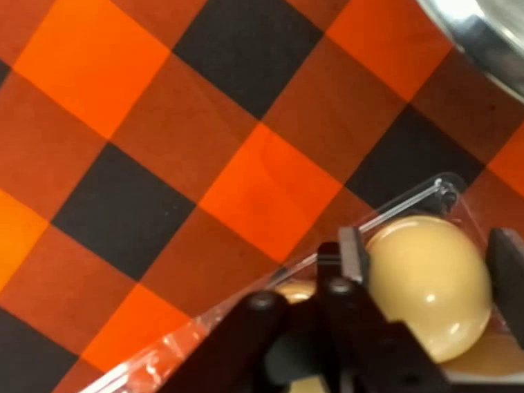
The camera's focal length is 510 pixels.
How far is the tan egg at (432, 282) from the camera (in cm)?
15.5
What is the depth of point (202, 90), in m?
0.189
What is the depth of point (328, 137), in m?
0.195
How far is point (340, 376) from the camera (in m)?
0.107
